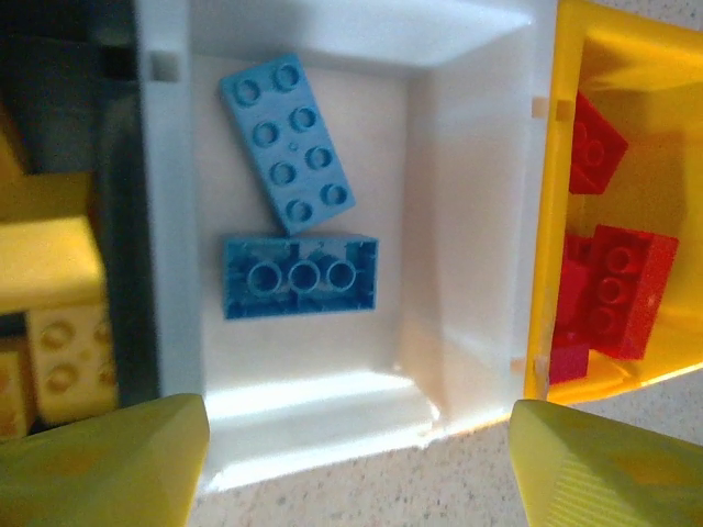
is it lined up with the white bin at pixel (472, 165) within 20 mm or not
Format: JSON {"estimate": false}
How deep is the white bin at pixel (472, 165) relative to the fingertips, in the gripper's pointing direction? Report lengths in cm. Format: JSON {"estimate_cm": 9.6}
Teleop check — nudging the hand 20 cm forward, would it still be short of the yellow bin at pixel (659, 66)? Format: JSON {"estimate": false}
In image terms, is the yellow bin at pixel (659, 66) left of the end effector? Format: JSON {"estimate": false}
